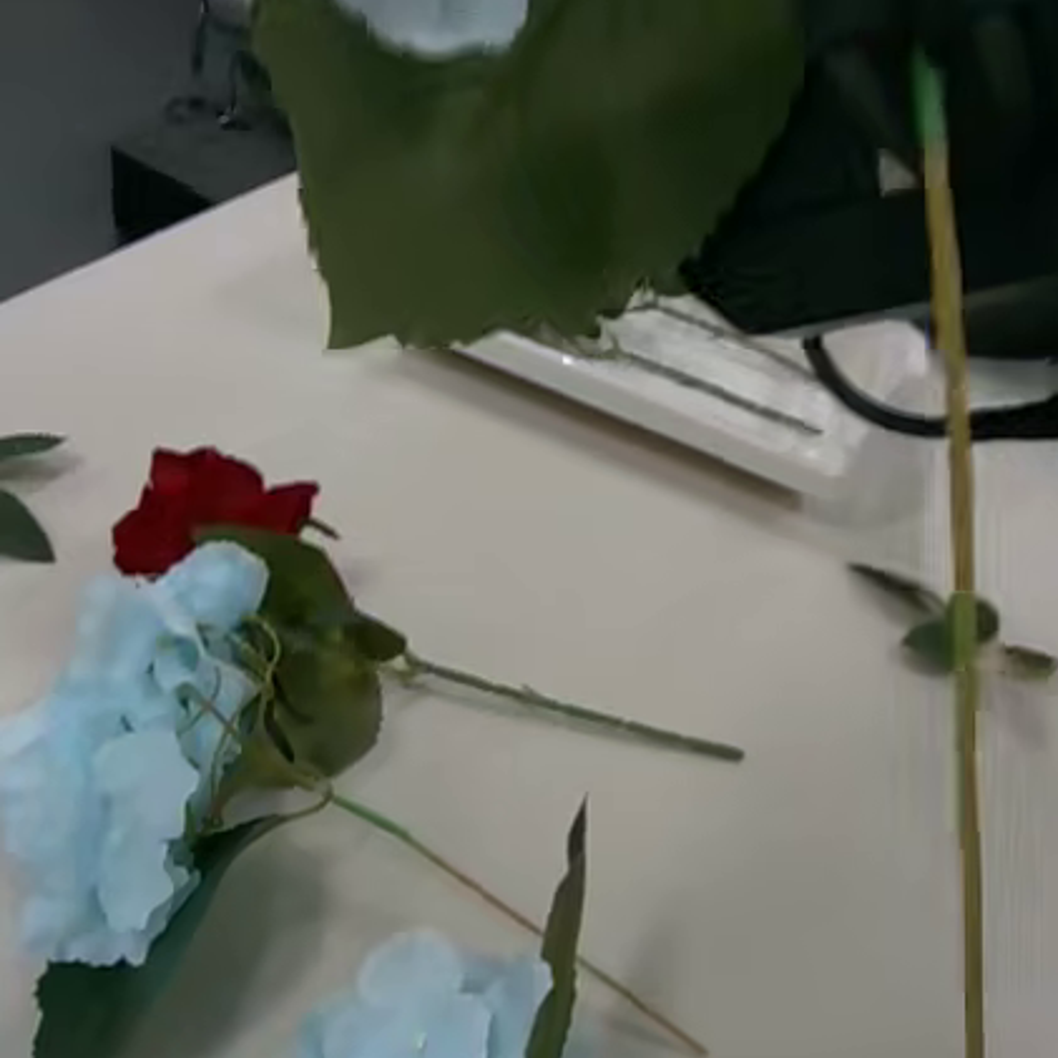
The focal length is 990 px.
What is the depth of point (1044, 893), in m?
0.499
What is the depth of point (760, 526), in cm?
66.1
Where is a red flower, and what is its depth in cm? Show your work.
Position in the image: (212, 498)
Endpoints: (129, 511), (312, 511)
Size in the image = 312 − 129 = 183 px
True size ≈ 8.1 cm
Depth = focal length × true size / size in the image = 990 × 8.1 / 183 = 43.8 cm
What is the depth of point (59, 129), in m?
2.423
